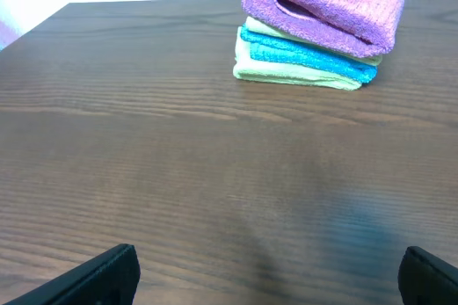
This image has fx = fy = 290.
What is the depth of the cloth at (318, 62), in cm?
32.7
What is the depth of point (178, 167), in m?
0.286
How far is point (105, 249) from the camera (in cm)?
23.5
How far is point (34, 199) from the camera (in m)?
0.276
